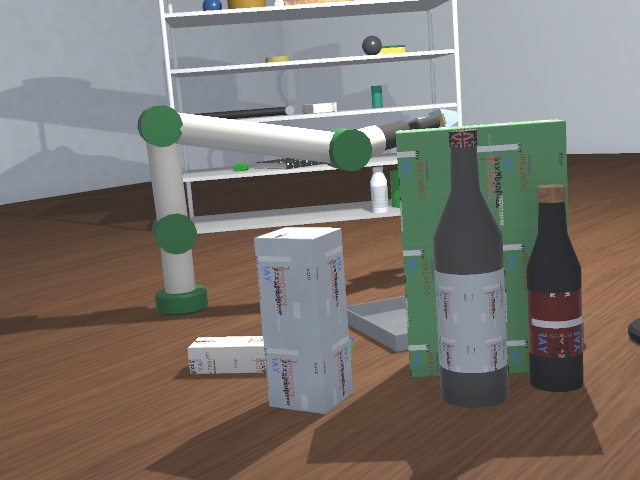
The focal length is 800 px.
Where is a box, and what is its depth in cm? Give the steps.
Pixel: (304, 318)
Opposite edges: (297, 227), (310, 411)
Apparent size = √((310 − 297)² + (411 − 227)²) = 184 px
Physical size ≈ 20.8 cm
Depth = focal length × physical size / apparent size = 800 × 20.8 / 184 = 90.4 cm
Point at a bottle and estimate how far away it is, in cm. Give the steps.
Pixel: (470, 287)
Opposite edges: (463, 130), (474, 407)
Apparent size = √((474 − 463)² + (407 − 130)²) = 277 px
Physical size ≈ 30.2 cm
Depth = focal length × physical size / apparent size = 800 × 30.2 / 277 = 87.2 cm
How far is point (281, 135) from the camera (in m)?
1.341
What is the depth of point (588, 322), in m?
1.162
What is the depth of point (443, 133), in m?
0.936
